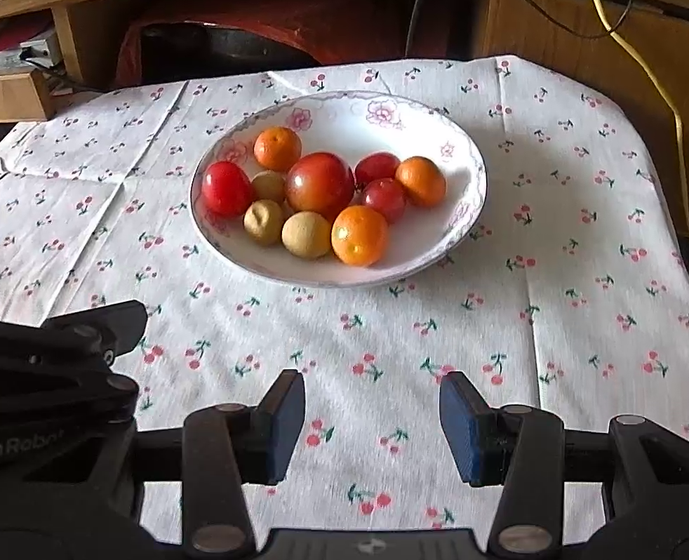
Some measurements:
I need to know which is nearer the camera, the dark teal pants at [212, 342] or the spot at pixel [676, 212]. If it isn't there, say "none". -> none
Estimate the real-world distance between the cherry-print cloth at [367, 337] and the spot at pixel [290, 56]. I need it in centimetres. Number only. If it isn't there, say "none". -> 33.6
